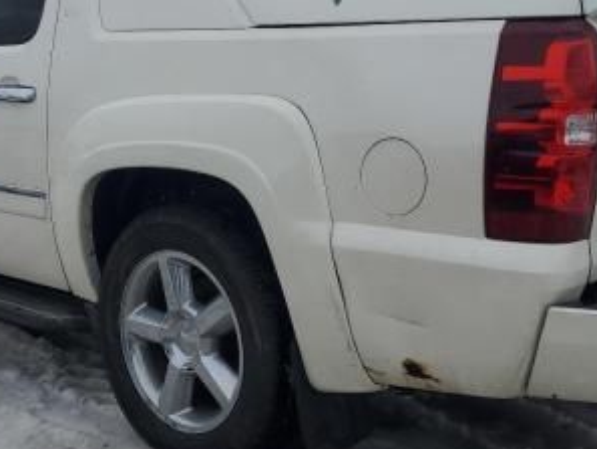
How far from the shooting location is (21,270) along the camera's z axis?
11.1ft

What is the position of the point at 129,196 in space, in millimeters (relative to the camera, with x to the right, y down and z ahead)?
(-559, -94, 3072)

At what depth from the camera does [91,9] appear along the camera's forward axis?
2967 millimetres

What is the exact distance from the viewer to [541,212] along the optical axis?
2.13 meters

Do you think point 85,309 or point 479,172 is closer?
point 479,172

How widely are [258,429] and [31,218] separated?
3.62ft

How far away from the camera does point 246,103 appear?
8.22ft

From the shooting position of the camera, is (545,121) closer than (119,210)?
Yes

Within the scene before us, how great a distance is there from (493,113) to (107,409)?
6.51 feet

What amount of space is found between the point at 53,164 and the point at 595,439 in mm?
2016

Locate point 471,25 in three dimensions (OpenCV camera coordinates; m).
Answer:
(0.40, -0.46, 2.16)

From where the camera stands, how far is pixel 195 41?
2646 millimetres

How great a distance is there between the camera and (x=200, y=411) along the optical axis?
301 cm

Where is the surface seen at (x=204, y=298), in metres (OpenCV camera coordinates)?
(-0.30, 0.23, 2.95)

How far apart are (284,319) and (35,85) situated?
1.19 meters

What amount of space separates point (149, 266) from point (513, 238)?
4.03 feet

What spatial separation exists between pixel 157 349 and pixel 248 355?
1.67ft

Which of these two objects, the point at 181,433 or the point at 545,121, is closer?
the point at 545,121

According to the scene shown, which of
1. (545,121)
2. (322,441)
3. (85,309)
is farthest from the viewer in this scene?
(85,309)

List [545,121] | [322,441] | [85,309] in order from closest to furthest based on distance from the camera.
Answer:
[545,121] < [322,441] < [85,309]

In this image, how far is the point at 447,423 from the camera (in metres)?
3.32

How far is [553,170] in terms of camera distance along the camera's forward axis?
6.89 feet

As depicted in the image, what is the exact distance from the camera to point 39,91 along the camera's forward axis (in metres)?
3.07
